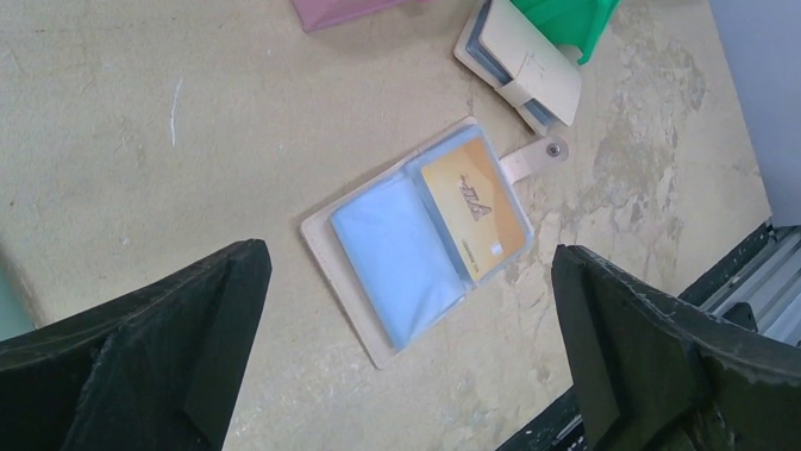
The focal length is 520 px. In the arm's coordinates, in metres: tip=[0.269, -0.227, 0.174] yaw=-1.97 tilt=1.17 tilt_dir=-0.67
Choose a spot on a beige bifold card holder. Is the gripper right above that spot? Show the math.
Beige bifold card holder: at (412, 239)
Going straight down, the gripper lands at: (255, 273)
Error right in the picture ≈ 0.091 m
Error up in the picture ≈ 0.023 m
Picture right, in the arm's axes = (cos(yaw), sin(yaw)) = (cos(-1.97), sin(-1.97)) = (-0.389, -0.921)
Picture up, in the arm's axes = (-sin(yaw), cos(yaw)) = (0.921, -0.389)
Move = error right × picture right + error up × picture up = 0.091 × (-0.389, -0.921) + 0.023 × (0.921, -0.389) = (-0.014, -0.093) m
Goal = tip + move = (0.269, -0.227) + (-0.014, -0.093) = (0.255, -0.320) m
Distance to move = √((-0.014)² + (-0.093)²) = 0.094 m
Lined up (within 0.02 m)? 0.094 ≥ 0.02, so no
